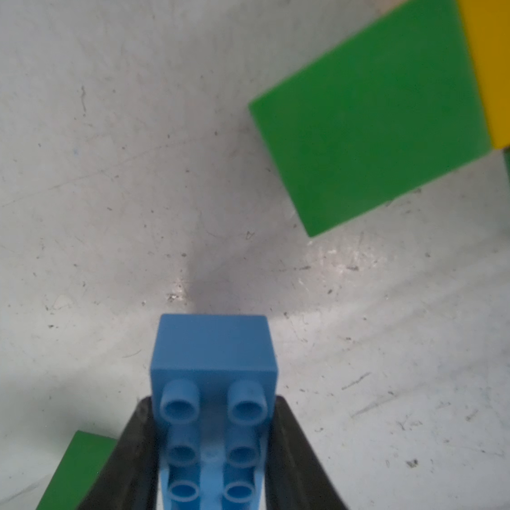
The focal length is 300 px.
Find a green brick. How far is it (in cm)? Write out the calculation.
Pixel: (371, 123)
Edge pixels: (347, 40), (417, 186)
Size in pixels = √((417 − 347)² + (186 − 40)²) = 162 px
True size ≈ 3.1 cm
Depth = focal length × true size ÷ size in pixels = 300 × 3.1 ÷ 162 = 5.7 cm
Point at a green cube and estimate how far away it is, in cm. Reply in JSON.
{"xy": [88, 450], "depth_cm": 15.0}
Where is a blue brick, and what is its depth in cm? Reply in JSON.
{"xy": [214, 362], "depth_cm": 7.9}
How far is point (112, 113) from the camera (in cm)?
9.6
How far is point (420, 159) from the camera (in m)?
0.06
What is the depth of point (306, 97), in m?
0.06
